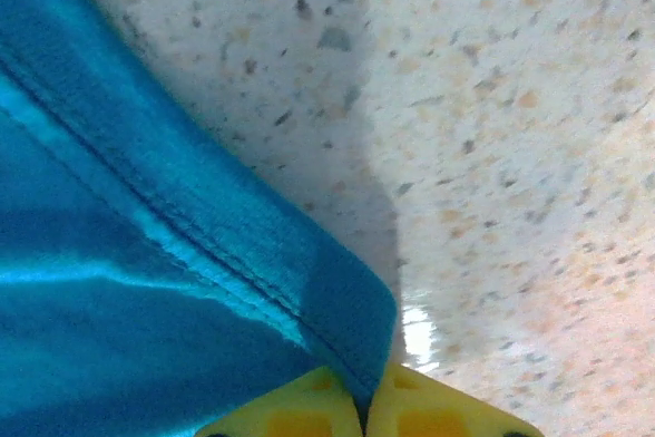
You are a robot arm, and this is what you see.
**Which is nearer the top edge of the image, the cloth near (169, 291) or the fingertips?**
the cloth near (169, 291)

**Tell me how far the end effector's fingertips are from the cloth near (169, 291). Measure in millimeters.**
44

